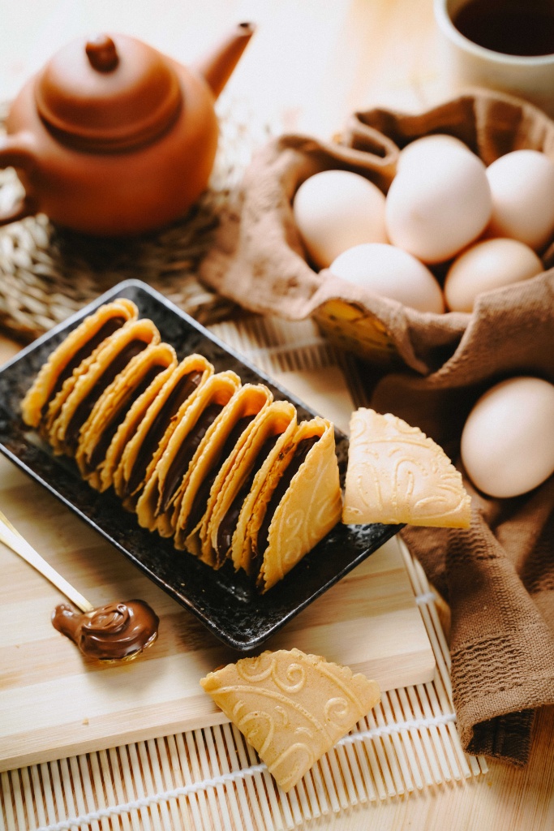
[INFO] camera-nearest of the teapot lid and the triangular cookie at pixel [291, 707]: triangular cookie
[INFO] the stack of cookies on plate at pixel [188, 445] long side (centimetres): 14
[INFO] the white egg at pixel [439, 205] → the cookie leaning on plate at pixel [401, 476] length (centimetres): 14
[INFO] the white egg at pixel [439, 205] span across (centimetres): 5
[INFO] the teapot lid real width (centimetres): 7
[INFO] the triangular cookie at pixel [291, 707] measured width (centimetres): 7
